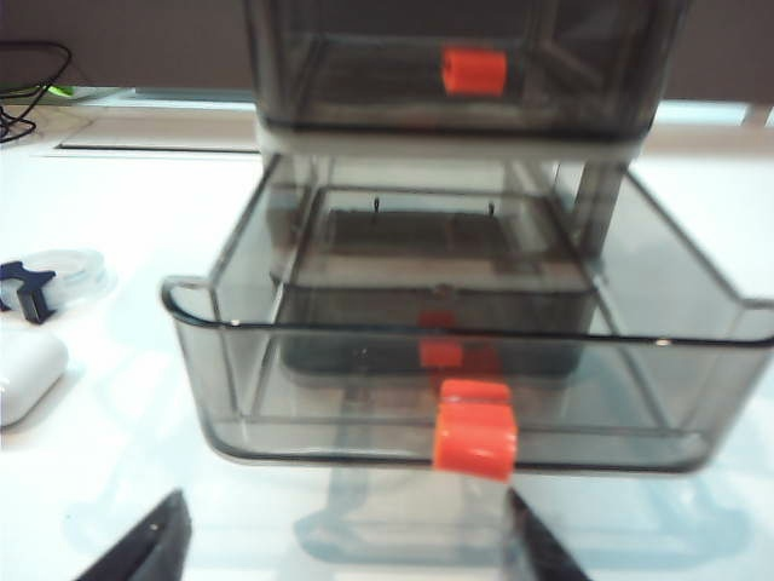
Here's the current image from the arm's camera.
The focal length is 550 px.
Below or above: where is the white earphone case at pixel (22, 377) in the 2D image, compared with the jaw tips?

Above

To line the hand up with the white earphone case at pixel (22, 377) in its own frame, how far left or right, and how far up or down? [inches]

Left: 5 inches; down: 2 inches

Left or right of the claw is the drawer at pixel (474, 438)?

Right

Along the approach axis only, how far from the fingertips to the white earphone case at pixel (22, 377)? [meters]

Roughly 0.10 meters

